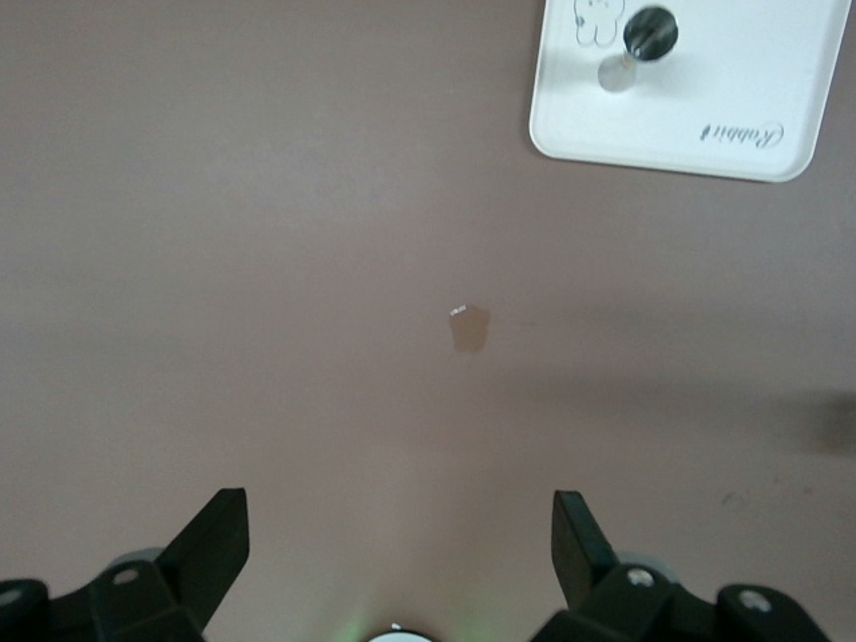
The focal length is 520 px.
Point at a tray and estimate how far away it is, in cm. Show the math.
Position in the image: (749, 67)
Edges: (532, 90), (828, 90)
Size in the image = 828 - 532 = 296 px
Actual size: about 31.4 cm
Distance = focal length * actual size / size in the image = 520 * 31.4 / 296 = 55.2 cm
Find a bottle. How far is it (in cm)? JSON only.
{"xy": [650, 28], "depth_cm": 45.8}
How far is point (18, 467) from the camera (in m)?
0.713
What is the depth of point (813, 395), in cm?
61.6
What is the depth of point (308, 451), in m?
0.678
